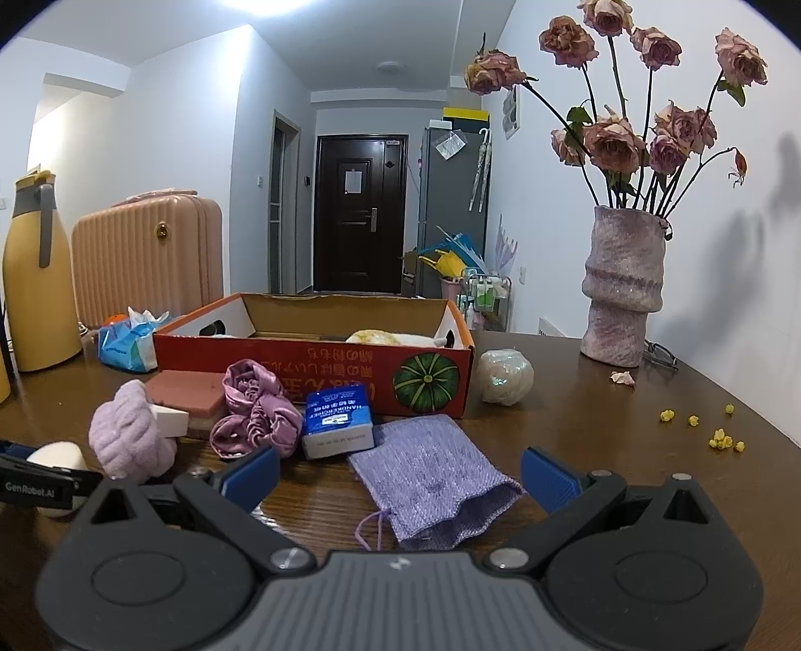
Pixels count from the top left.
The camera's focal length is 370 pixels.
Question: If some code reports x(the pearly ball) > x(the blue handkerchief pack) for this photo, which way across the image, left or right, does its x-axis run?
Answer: Right

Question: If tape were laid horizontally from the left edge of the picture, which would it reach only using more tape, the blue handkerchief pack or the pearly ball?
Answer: The pearly ball

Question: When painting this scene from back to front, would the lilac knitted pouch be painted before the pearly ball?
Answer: No

